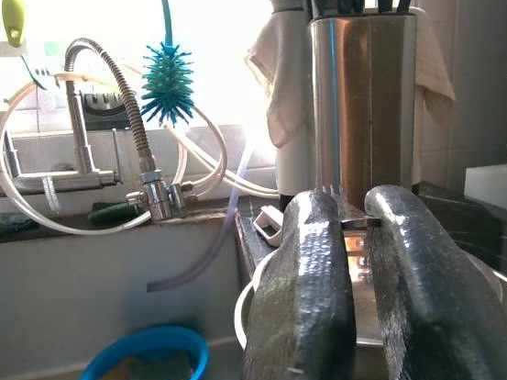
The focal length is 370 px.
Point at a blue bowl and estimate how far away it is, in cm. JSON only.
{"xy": [159, 340], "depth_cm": 55.2}
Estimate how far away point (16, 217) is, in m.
0.51
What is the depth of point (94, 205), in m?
0.55
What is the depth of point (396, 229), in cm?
7.4
